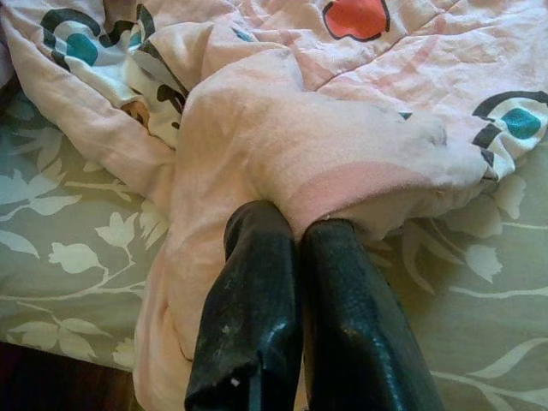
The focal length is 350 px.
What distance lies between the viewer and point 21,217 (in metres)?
0.237

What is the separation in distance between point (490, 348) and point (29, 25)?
33.6 centimetres

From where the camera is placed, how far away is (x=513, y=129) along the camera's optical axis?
20.5 cm

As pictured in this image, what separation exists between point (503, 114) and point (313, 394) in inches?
8.49

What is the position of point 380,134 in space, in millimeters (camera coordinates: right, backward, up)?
(31, -99, 19)

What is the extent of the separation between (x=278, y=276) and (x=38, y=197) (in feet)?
0.798

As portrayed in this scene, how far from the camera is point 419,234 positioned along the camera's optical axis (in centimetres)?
20.9

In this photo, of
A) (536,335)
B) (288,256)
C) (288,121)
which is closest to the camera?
(288,256)

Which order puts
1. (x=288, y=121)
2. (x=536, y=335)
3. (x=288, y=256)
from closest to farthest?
1. (x=288, y=256)
2. (x=288, y=121)
3. (x=536, y=335)

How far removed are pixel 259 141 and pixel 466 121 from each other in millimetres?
158

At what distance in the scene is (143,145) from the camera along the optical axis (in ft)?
0.665

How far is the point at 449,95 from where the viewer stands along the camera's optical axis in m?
0.216

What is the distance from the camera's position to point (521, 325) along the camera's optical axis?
0.622 ft

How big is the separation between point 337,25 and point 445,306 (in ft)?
0.655

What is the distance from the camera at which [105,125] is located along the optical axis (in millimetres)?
197

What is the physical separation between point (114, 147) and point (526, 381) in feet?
0.866

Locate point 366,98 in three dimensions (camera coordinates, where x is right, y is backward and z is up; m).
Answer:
(0.057, -0.211, 0.064)

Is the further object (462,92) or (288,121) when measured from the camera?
(462,92)

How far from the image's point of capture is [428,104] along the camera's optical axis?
0.692 ft

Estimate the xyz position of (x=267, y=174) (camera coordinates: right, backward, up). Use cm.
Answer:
(-0.2, -9.6, 0.7)

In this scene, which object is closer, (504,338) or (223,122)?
(223,122)

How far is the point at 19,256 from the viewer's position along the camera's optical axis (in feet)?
0.759
